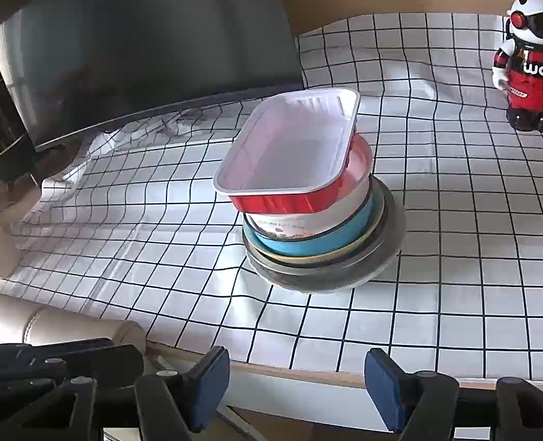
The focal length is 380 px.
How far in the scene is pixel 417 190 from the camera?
507 mm

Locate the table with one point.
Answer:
(473, 384)

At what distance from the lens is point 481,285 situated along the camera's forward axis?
37.6 cm

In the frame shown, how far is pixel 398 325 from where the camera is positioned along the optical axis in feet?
1.228

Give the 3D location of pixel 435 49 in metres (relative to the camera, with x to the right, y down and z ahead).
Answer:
(0.289, -0.319, 0.618)

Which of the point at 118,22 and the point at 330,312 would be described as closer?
the point at 330,312

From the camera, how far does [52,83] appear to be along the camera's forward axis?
75.1 cm

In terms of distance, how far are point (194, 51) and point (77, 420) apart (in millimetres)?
662

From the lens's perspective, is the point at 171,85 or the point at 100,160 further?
the point at 100,160

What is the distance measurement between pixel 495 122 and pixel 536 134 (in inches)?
2.99

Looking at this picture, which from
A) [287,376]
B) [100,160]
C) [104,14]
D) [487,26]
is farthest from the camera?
[100,160]

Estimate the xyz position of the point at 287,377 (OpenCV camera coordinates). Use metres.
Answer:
(0.015, 0.157, 0.371)

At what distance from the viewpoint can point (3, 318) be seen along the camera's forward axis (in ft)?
1.610

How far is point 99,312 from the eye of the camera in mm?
514

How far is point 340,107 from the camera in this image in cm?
40.4

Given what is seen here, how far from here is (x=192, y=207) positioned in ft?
1.980

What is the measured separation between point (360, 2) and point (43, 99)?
72.3cm

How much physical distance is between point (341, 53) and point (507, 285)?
1.593 feet
